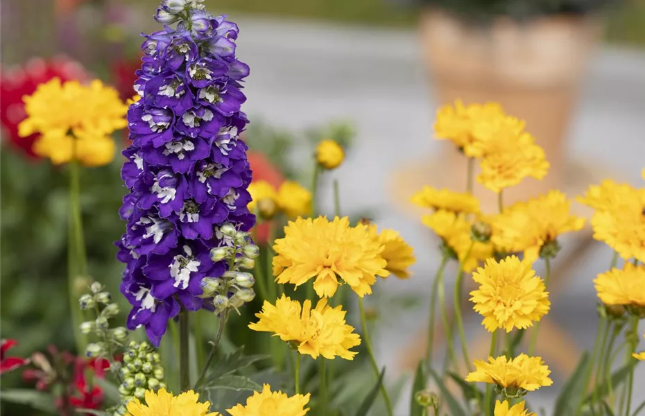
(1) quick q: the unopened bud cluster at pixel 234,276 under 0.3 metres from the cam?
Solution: no
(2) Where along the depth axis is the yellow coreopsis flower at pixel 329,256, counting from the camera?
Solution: approximately 60.5 centimetres
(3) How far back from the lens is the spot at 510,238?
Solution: approximately 66.7 centimetres
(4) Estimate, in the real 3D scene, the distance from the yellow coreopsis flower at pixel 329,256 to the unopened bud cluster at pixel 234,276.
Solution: approximately 4.7 centimetres
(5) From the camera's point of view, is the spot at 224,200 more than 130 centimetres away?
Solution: no
